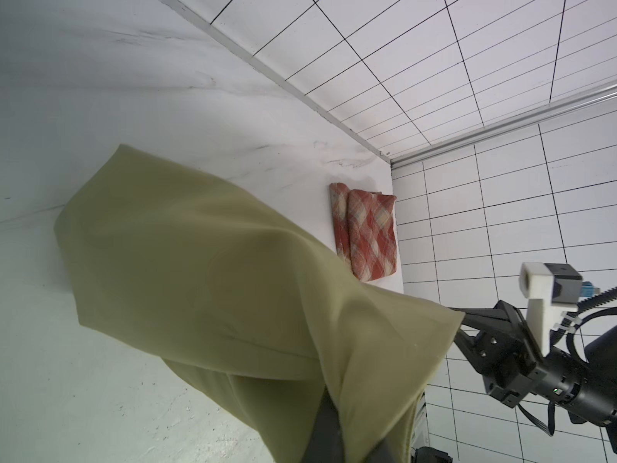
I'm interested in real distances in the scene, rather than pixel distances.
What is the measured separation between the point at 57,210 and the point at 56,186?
0.067 ft

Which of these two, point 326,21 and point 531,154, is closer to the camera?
point 326,21

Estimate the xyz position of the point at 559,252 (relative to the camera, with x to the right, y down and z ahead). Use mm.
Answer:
(656, 51, 603)

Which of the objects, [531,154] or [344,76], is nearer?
[344,76]

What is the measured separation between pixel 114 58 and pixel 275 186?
244mm

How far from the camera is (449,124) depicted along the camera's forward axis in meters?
0.707

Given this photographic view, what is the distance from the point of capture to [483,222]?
723 millimetres

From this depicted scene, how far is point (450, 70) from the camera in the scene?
0.516 metres

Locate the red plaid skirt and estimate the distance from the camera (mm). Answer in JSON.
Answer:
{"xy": [365, 233], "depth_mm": 609}

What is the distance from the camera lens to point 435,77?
537 millimetres

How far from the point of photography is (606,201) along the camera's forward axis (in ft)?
1.796

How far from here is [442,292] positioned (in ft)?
2.590

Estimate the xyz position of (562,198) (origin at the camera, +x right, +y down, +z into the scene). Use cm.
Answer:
(66.5, -8.1, 60.3)

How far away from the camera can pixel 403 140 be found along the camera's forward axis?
794 millimetres

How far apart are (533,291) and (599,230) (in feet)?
1.939

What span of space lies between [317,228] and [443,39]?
0.403 metres

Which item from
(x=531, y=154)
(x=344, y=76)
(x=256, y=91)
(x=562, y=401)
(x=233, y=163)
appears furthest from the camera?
(x=531, y=154)

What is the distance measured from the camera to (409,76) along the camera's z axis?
53.6 centimetres
